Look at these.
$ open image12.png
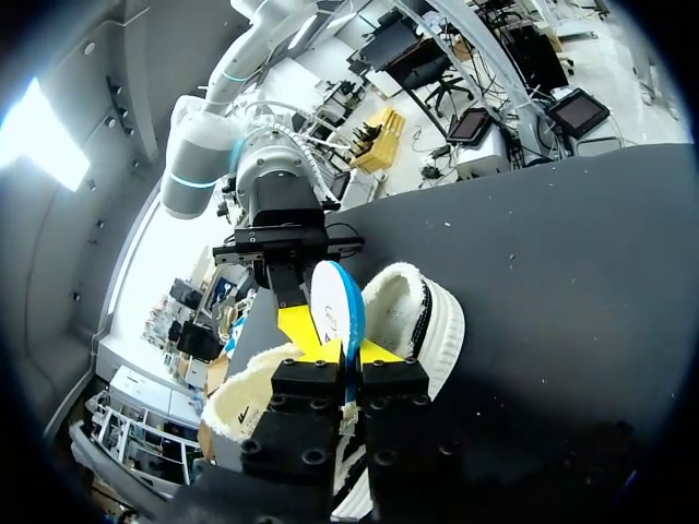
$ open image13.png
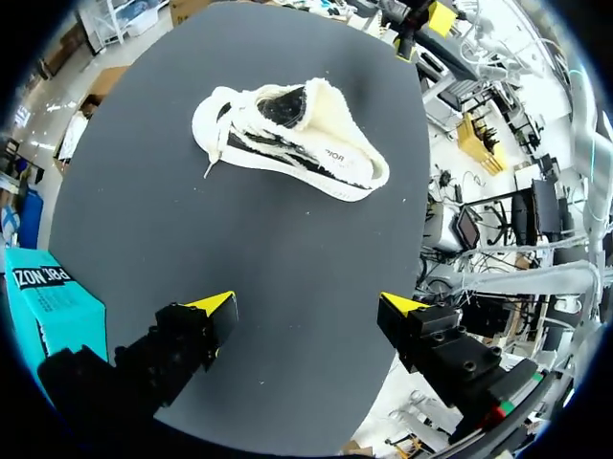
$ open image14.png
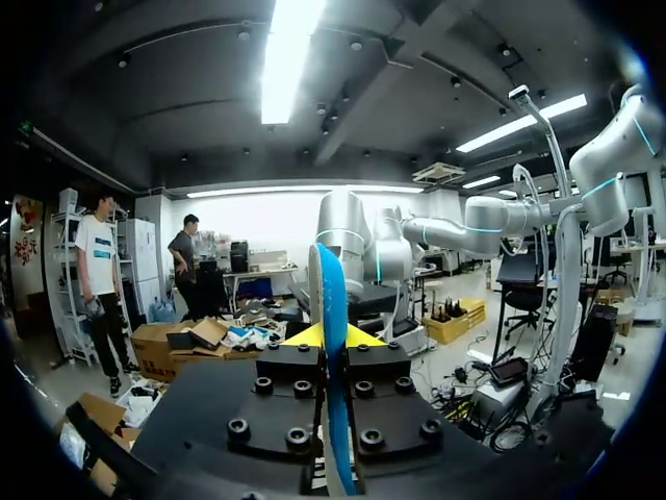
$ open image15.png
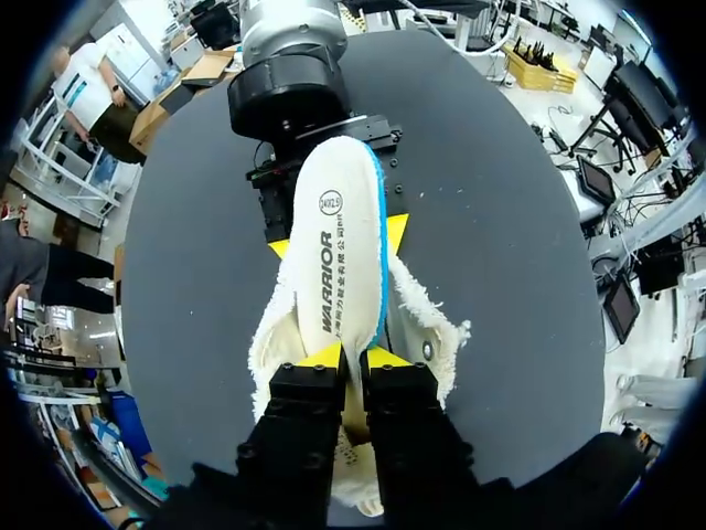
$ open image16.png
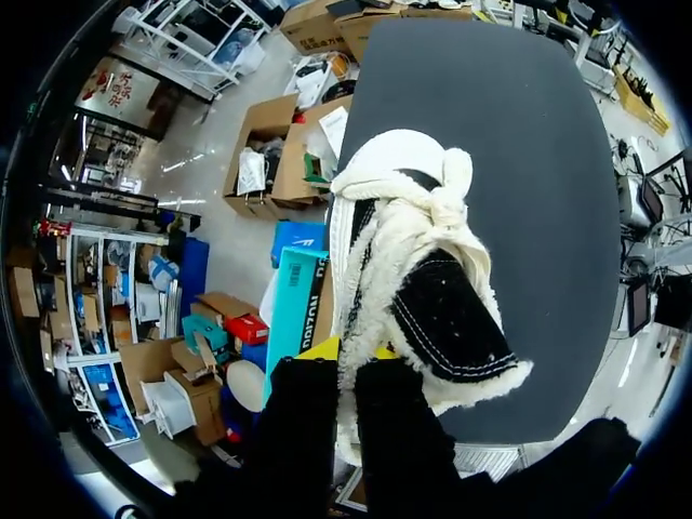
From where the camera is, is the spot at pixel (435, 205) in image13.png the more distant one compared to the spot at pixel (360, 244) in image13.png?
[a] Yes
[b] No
[a]
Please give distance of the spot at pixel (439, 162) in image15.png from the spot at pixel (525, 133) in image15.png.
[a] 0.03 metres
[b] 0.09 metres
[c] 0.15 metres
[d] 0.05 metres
[c]
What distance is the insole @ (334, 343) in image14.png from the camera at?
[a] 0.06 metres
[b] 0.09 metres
[b]
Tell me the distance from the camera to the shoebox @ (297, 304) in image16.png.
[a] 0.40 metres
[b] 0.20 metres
[a]
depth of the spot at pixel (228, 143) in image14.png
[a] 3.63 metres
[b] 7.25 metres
[a]
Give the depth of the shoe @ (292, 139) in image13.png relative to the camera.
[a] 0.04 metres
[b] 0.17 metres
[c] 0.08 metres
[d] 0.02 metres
[b]
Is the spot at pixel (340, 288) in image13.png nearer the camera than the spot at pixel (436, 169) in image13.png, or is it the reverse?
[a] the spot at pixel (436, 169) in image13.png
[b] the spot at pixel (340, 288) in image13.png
[b]
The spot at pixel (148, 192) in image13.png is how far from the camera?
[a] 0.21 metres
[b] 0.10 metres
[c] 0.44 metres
[a]
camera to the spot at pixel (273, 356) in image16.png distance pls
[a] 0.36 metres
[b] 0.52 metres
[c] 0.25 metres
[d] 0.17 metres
[a]
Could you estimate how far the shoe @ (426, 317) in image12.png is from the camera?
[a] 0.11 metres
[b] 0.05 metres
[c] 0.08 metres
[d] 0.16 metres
[a]
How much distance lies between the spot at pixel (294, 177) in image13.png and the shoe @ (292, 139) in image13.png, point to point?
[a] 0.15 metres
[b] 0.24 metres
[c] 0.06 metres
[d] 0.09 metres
[d]
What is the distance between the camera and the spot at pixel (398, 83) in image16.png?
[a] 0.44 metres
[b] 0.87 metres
[a]
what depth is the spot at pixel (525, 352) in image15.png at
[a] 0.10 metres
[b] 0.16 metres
[b]
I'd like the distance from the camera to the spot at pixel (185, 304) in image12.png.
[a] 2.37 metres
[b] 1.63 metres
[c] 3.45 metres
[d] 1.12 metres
[c]
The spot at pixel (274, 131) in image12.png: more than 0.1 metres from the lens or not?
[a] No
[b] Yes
[b]
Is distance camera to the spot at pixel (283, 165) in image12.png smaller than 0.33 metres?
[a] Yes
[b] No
[a]
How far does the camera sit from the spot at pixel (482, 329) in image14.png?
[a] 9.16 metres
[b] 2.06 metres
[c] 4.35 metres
[b]
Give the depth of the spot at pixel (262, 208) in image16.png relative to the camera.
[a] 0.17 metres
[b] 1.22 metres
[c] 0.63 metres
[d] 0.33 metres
[b]
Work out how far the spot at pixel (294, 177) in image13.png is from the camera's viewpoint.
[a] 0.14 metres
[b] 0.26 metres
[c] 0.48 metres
[b]
